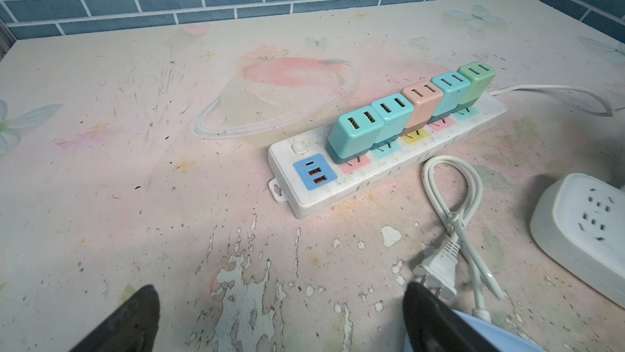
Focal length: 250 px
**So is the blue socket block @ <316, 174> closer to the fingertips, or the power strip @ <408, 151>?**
Pretty sure it's the blue socket block.

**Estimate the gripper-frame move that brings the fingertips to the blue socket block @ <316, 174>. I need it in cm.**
Shift 4.1cm to the right, 4.7cm down and 15.4cm forward.

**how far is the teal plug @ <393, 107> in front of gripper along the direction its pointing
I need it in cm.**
About 17.4cm along the axis.

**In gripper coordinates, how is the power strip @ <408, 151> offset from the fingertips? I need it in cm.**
The TCP reaches the power strip @ <408, 151> after a tool-frame translation of 14.5cm to the right, 3.6cm down and 17.9cm forward.

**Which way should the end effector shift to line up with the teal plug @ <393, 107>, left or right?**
Right.

